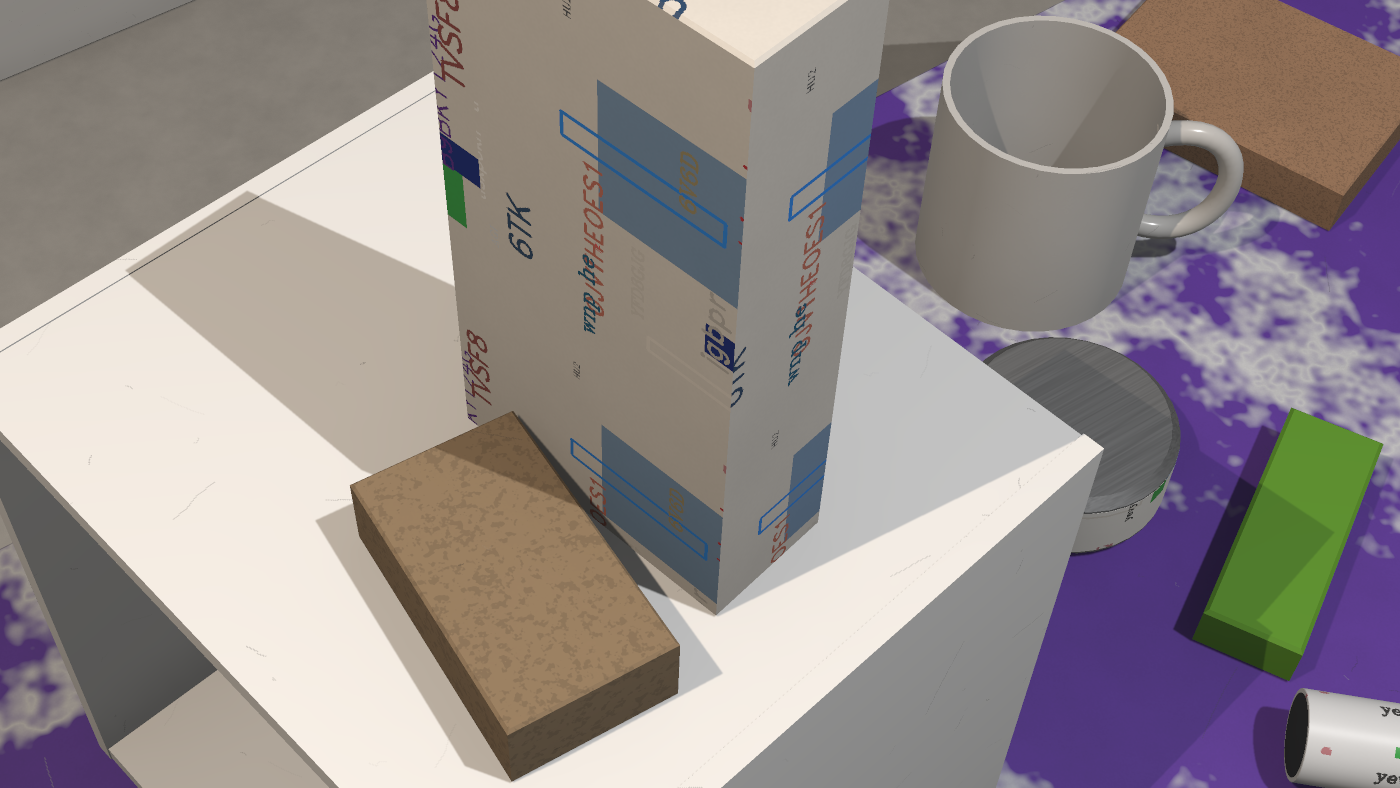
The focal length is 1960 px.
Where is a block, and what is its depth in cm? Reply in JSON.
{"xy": [1289, 544], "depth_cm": 73.3}
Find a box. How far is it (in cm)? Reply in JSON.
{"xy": [515, 593], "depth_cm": 45.8}
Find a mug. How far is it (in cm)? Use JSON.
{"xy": [1047, 219], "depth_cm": 76.9}
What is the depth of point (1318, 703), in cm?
67.7
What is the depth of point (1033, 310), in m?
0.812
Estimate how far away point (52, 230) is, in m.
2.015
